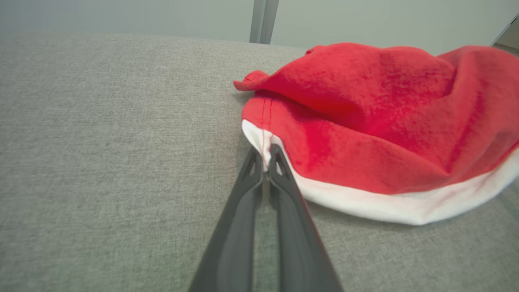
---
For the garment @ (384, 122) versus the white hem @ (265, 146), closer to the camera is the white hem.
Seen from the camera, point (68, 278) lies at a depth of 7.2 centimetres.
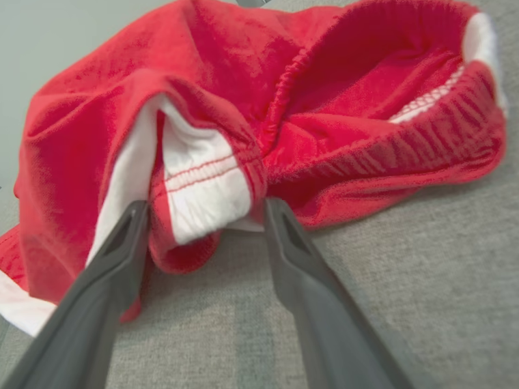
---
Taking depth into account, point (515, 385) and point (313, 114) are 9.7 centimetres apart.
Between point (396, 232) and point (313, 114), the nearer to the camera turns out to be point (396, 232).
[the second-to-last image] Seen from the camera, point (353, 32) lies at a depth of 62.9 centimetres.
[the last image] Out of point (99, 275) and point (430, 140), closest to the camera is point (99, 275).
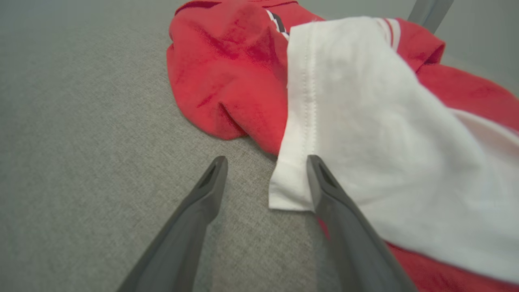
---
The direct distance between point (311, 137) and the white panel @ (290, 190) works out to 3.3 centimetres.
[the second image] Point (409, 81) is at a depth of 12.8 centimetres.
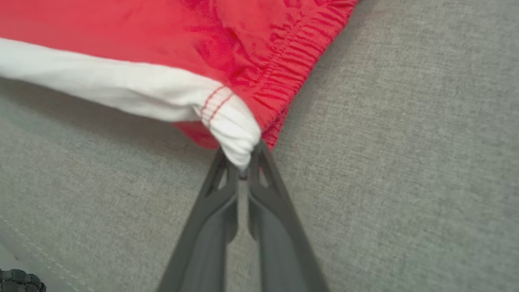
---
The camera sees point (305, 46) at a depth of 13.8 centimetres.
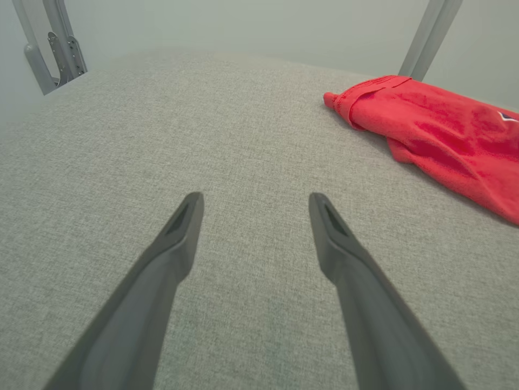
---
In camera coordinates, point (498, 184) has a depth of 19.9 centimetres.
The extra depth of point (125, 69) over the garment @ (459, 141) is 7.8 centimetres.
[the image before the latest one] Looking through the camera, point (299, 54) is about 13.7 centimetres away.
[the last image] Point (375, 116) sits 22.9 centimetres from the camera.
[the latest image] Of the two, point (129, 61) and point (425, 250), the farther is point (129, 61).
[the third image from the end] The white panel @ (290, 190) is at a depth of 10.0 centimetres.
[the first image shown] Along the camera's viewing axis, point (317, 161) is 12.7 centimetres out.
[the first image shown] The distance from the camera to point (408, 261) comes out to 10.0 centimetres.
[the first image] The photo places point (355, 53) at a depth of 14.0 centimetres.
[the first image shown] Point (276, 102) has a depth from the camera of 15.4 centimetres.
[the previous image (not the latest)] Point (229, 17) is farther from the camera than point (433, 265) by 4.0 centimetres.
